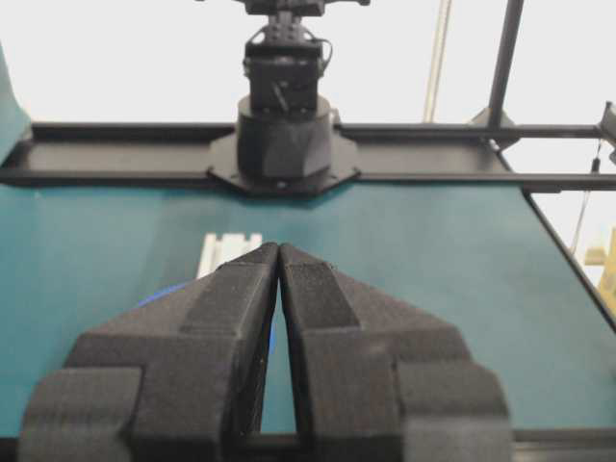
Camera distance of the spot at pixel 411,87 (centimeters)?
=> 118.8 cm
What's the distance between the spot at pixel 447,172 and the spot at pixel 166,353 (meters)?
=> 0.777 m
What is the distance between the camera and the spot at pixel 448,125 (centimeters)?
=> 95.0 cm
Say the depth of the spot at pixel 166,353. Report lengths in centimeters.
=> 9.1 cm
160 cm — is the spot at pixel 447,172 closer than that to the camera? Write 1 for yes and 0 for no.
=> 1
